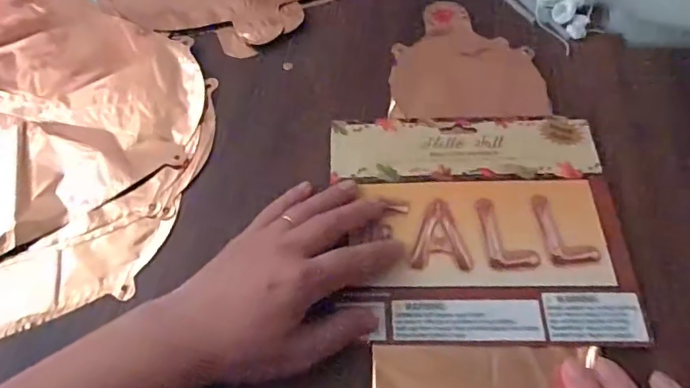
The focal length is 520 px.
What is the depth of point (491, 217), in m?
0.355
